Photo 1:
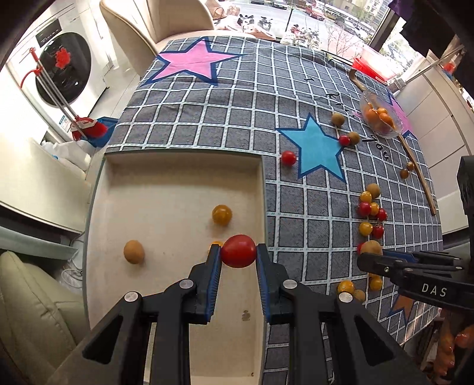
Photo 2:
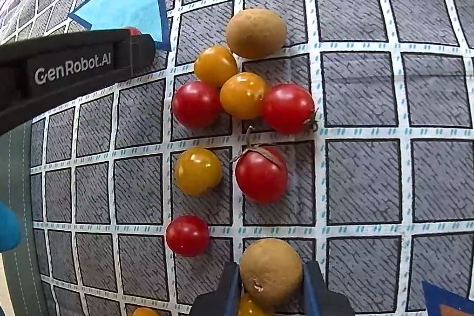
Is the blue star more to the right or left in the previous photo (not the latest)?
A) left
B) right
B
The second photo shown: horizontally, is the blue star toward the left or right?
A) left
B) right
A
